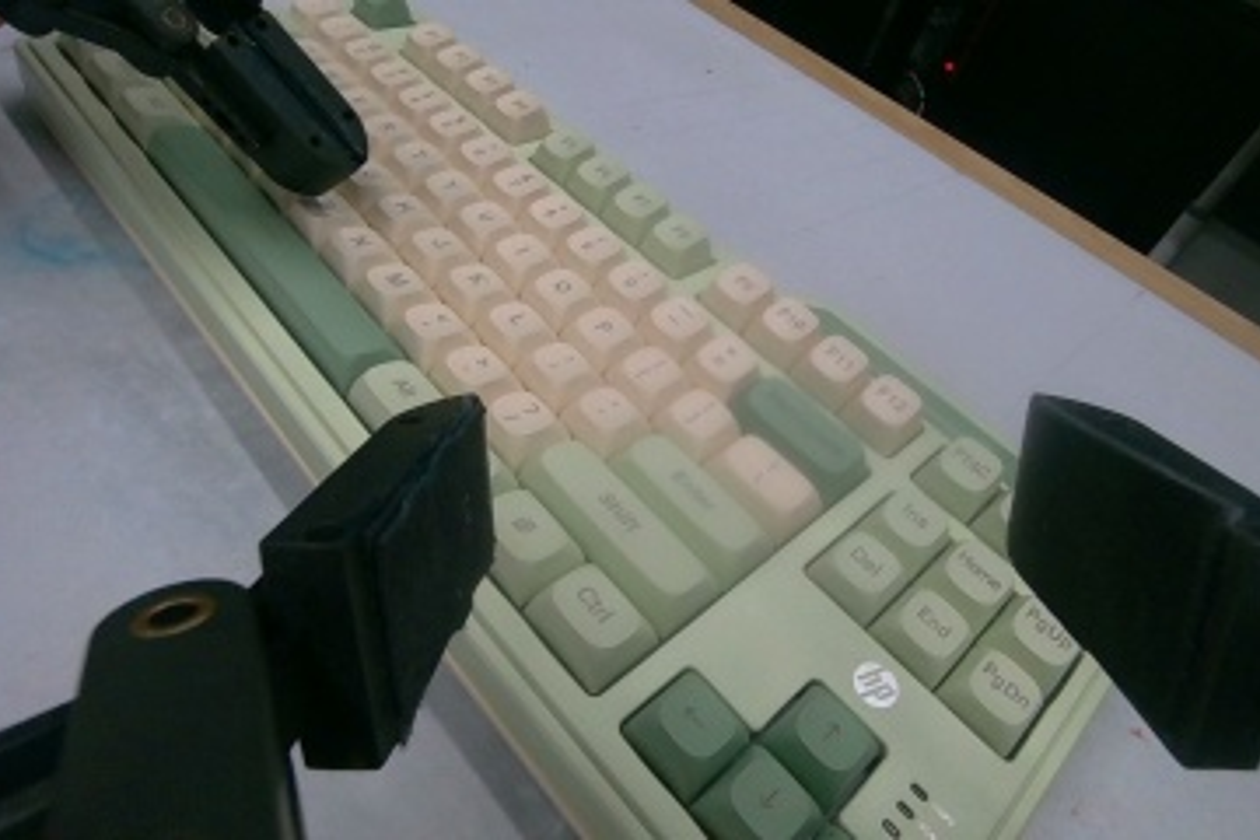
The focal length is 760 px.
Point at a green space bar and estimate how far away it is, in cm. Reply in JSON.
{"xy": [341, 337], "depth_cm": 18.5}
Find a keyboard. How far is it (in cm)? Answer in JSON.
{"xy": [761, 656], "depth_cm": 16.0}
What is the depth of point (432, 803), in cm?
14.6
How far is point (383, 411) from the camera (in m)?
0.174
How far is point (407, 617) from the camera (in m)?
0.073
